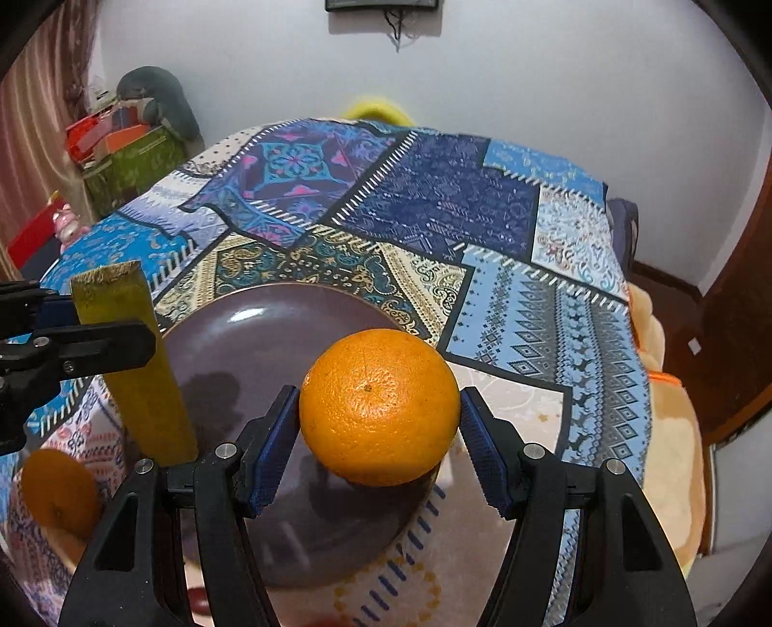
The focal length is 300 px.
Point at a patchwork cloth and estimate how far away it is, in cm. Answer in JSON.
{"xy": [481, 242], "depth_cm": 27.9}
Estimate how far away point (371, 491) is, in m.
0.133
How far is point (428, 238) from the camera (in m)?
0.284
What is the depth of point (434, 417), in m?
0.097
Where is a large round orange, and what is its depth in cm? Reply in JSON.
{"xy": [379, 399], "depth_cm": 9.6}
